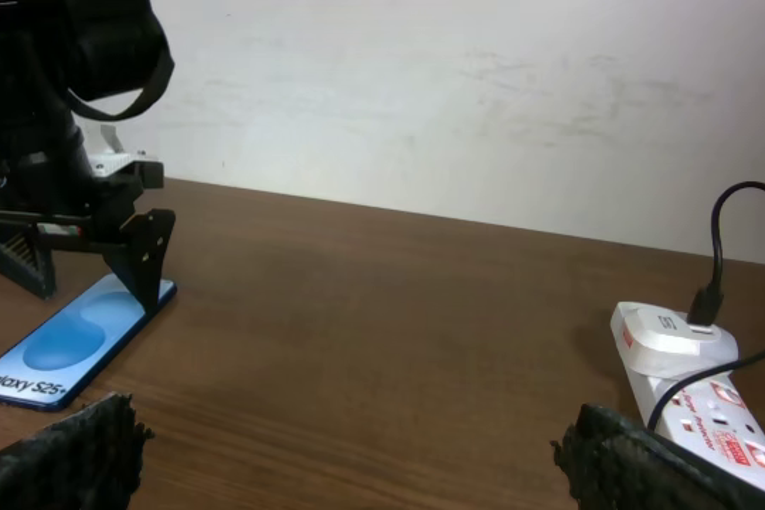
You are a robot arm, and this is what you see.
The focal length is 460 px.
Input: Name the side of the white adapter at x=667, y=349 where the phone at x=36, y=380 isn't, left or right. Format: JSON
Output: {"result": "right"}
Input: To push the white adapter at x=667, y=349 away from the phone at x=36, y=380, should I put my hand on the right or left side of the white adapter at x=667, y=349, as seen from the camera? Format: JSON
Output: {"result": "left"}
